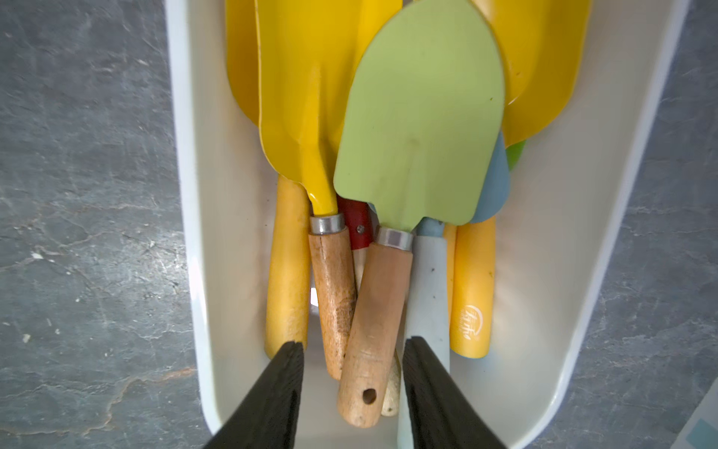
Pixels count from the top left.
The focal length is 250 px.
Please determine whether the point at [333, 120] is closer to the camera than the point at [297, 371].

nope

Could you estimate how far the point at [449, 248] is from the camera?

13.9cm

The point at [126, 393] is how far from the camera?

17.4cm

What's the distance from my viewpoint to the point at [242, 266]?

12.0cm

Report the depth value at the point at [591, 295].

11.0cm

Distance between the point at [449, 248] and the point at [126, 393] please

23.4cm

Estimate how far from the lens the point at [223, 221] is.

10.1cm

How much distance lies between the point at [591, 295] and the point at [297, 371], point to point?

12.7cm

